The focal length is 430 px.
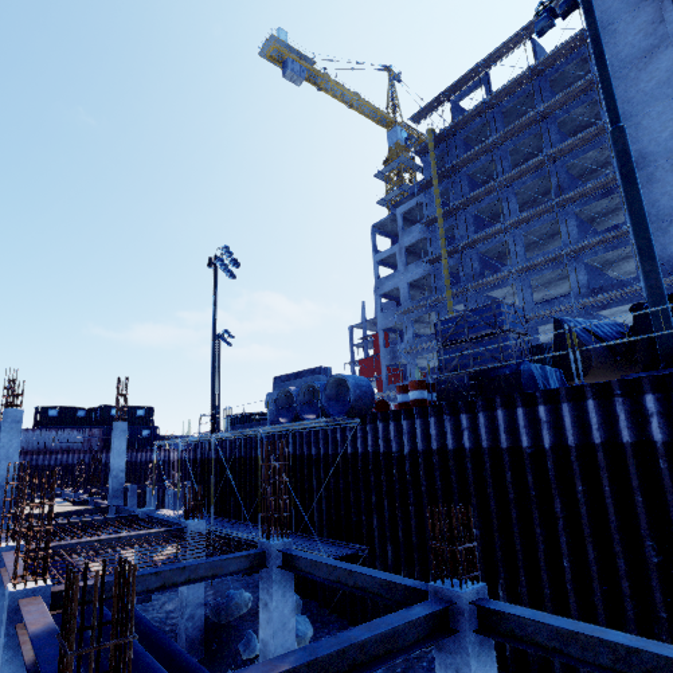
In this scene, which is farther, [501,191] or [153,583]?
[501,191]

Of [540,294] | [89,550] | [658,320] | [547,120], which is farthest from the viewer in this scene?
[540,294]

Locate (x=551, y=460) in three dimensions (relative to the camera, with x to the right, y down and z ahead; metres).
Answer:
(4.68, 2.73, 9.69)

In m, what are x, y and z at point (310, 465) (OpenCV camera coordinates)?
(-1.01, 4.92, 16.11)

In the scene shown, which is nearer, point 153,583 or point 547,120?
point 153,583

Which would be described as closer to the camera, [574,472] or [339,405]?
[574,472]

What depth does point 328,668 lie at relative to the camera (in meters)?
4.70

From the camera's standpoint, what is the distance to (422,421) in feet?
41.0

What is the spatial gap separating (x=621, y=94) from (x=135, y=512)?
134ft

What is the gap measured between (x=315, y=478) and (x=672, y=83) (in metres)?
34.8

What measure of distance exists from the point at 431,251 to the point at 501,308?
107ft

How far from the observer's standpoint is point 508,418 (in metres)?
10.6

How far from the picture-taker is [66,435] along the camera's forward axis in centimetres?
4229

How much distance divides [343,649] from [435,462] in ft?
24.5

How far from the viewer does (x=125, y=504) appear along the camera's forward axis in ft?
139

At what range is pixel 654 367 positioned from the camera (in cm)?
931

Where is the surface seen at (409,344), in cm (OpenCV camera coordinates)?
(720, 89, 4424)

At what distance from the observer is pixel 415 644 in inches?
220

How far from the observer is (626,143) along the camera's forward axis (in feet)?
33.7

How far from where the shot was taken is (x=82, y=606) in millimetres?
3533

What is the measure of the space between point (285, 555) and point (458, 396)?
6.45m

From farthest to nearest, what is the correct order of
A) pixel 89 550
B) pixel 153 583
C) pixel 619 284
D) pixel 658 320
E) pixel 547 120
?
pixel 547 120
pixel 619 284
pixel 89 550
pixel 658 320
pixel 153 583

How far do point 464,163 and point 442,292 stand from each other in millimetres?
11895
